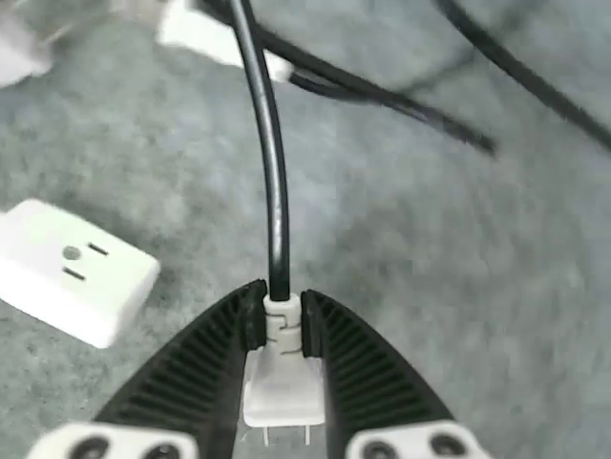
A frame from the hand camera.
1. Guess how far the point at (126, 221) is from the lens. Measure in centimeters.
The point at (126, 221) sits about 17.0 cm away.
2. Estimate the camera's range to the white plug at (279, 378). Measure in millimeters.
About 125 mm from the camera.
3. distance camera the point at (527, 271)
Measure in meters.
The camera is 0.184 m from the point at (527, 271).
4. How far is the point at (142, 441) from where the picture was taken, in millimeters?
Its depth is about 72 mm.
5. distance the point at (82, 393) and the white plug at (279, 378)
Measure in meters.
Roughly 0.096 m.
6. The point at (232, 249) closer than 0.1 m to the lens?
no
